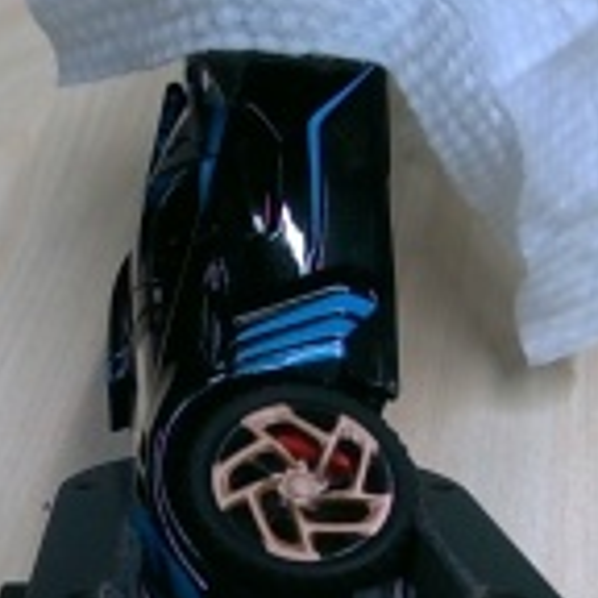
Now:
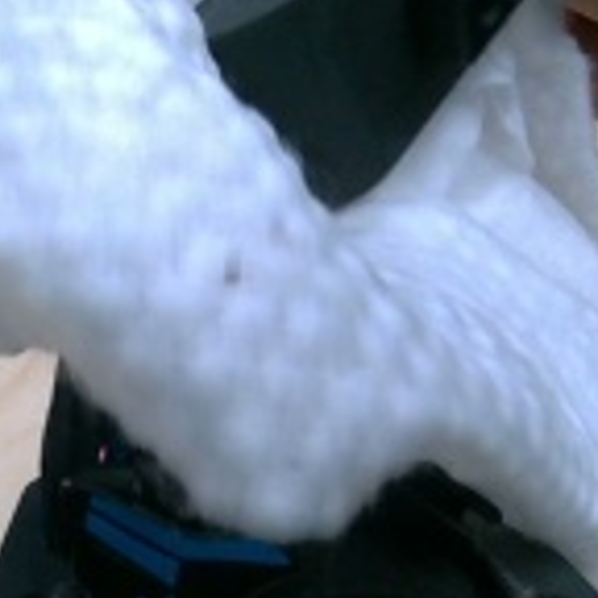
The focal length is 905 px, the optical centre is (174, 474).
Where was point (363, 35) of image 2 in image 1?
out of view
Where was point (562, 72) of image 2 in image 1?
out of view
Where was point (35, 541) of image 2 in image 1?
on the gripper
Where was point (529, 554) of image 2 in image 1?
on the gripper
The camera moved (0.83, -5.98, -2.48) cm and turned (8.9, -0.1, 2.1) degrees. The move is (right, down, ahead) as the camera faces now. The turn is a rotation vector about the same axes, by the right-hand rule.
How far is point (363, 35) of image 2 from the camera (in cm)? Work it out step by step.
Same point in image 1: out of view, so can't triangulate
Depth by eye ~ 7.3 cm
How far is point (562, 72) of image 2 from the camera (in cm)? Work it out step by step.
Same point in image 1: out of view, so can't triangulate
Depth by eye ~ 9.6 cm
